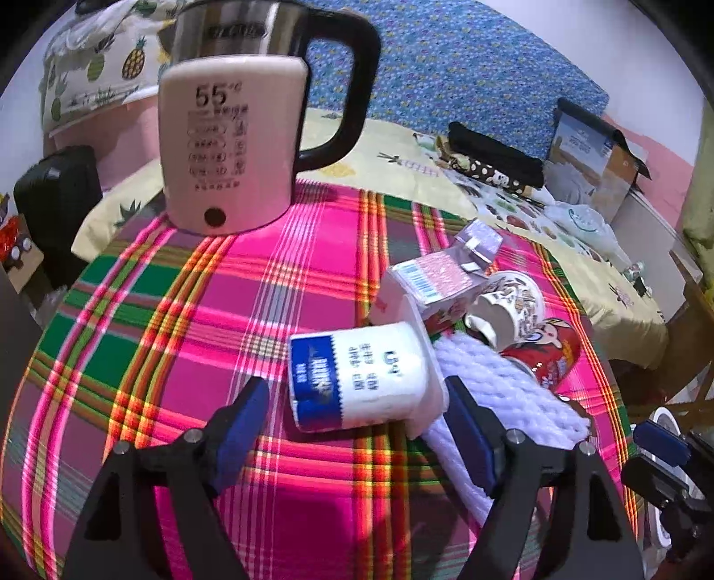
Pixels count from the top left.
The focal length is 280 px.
**Question:** Say which is nearer to the lens: the yogurt cup at 362,379 or the plaid tablecloth at 277,286.
**Answer:** the yogurt cup

**Question:** Say which is nearer to the lens: pixel 393,191 or pixel 230,463.
**Answer:** pixel 230,463

**Question:** Say which is nearer to the lens: pixel 205,255 or pixel 153,150.
**Answer:** pixel 205,255

**Question:** Say which is nearer to the lens: pixel 165,382 or pixel 331,103.
**Answer:** pixel 165,382

**Question:** What's the z-distance of pixel 433,287 from the camera in centimeters?
**Answer:** 15.6 cm

**Question:** I'm wondering how far the plaid tablecloth at 277,286 is from pixel 433,287. Give it in centimeters.
**Answer:** 11.1 cm

**Question:** How much is the distance from the yogurt cup at 362,379 to pixel 165,382 in centimeters?
**Answer:** 11.5 cm

